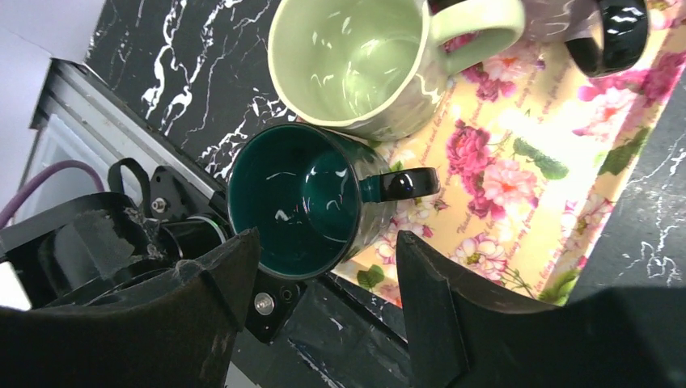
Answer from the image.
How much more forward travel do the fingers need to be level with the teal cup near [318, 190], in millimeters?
87 millimeters
